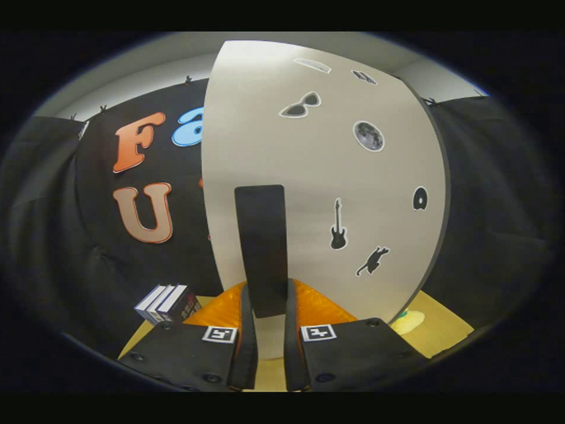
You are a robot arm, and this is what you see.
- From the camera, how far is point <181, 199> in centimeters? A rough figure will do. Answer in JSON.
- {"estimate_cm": 74}
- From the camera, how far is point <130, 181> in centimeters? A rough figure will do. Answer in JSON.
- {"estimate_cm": 69}
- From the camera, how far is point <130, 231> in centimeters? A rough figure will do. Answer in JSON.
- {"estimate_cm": 73}
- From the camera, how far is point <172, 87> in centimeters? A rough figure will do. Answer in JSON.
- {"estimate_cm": 62}
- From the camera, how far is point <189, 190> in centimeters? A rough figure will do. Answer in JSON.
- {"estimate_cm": 73}
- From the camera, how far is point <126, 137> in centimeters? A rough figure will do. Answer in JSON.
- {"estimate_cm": 63}
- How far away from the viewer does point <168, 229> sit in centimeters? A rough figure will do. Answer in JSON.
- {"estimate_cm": 75}
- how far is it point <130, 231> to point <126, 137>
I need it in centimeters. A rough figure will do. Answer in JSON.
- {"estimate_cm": 54}
